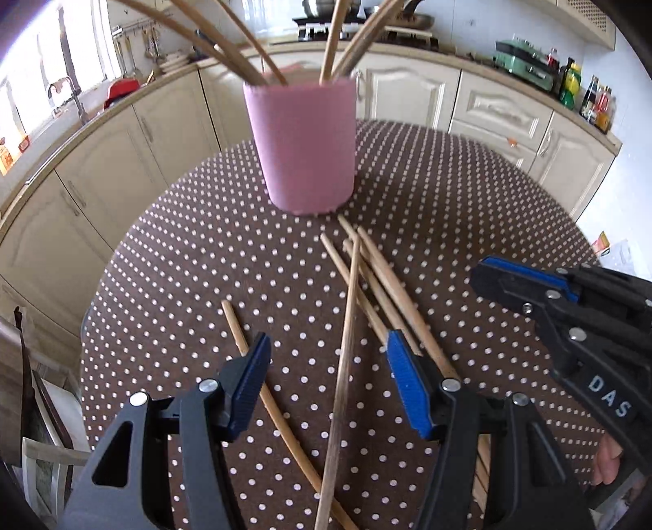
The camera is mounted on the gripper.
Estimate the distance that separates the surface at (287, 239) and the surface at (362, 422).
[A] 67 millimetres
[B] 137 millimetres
[B] 137 millimetres
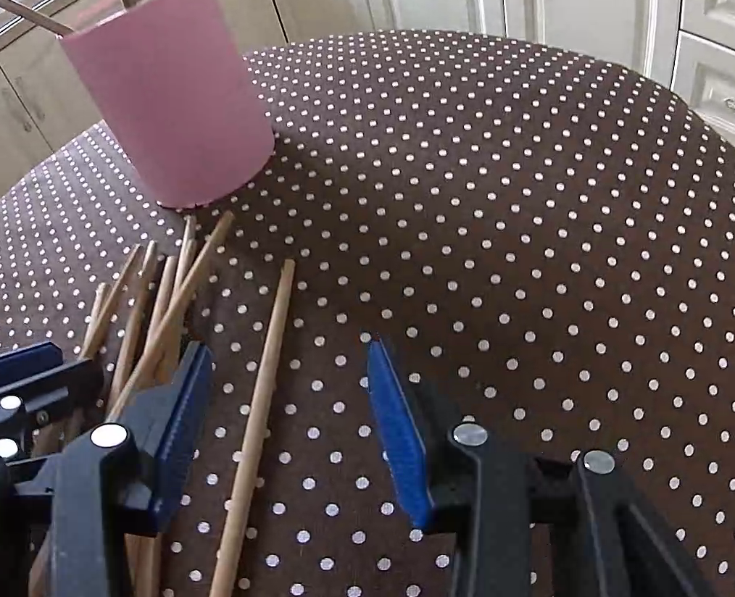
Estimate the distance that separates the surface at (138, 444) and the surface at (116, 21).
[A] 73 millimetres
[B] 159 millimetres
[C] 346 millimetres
[B] 159 millimetres
